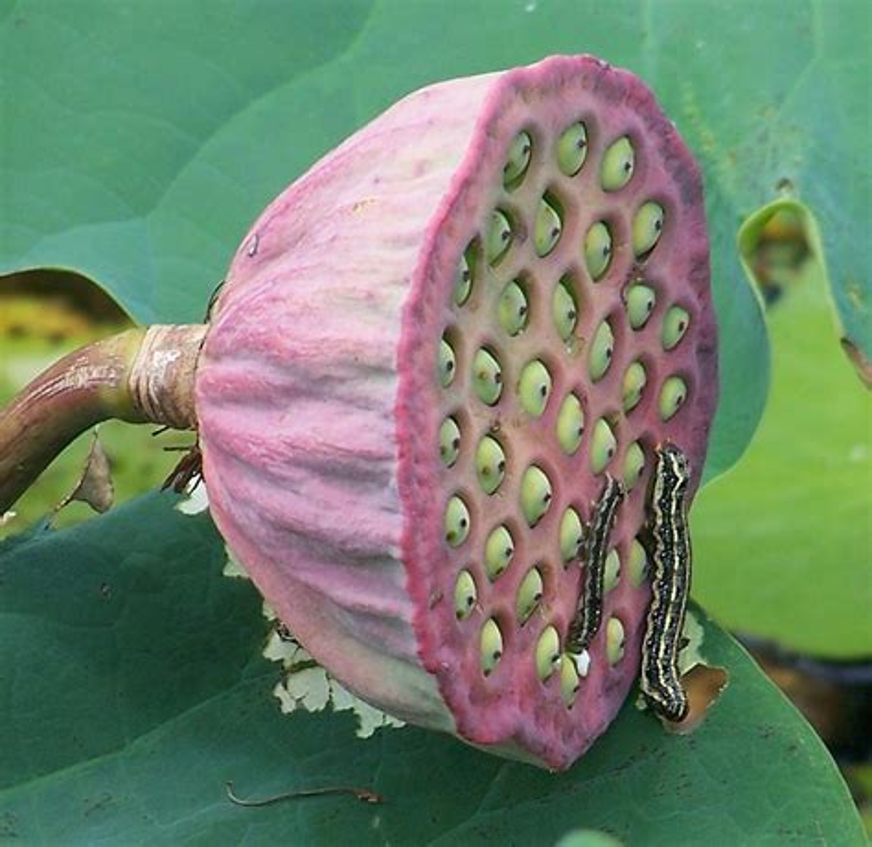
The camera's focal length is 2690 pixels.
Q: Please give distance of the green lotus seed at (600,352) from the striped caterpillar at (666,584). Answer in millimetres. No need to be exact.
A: 37 mm
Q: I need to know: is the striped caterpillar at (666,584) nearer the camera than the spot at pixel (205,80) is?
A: Yes
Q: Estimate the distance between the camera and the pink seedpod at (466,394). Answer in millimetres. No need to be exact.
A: 316 mm
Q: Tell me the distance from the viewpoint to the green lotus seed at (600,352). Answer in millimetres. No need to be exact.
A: 339 mm
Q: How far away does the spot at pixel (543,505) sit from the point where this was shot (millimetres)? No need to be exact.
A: 331 mm
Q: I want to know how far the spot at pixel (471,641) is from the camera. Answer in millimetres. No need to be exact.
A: 320 mm
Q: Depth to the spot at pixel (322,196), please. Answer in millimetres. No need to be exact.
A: 329 mm
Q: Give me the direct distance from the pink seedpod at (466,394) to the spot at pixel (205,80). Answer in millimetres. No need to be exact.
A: 119 mm
